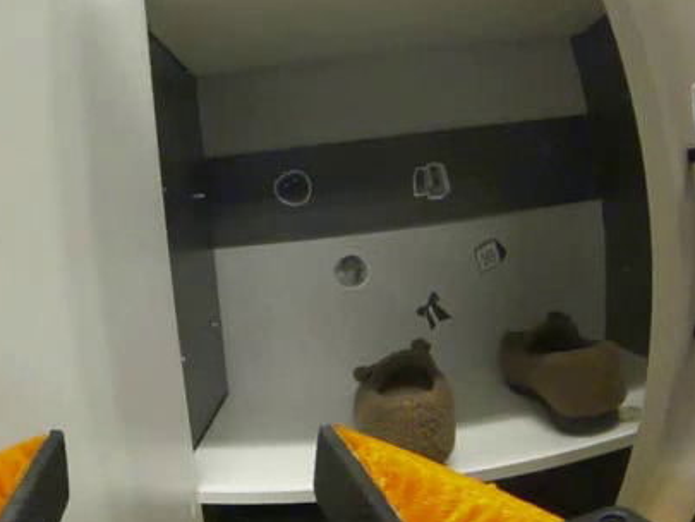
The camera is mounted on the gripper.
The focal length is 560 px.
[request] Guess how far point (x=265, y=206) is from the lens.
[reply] 0.606 m
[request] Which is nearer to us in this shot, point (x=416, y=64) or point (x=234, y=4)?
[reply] point (x=234, y=4)
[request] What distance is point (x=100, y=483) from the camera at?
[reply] 0.224 m
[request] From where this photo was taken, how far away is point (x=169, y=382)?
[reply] 0.364 m
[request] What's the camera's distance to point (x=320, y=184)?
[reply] 0.611 m
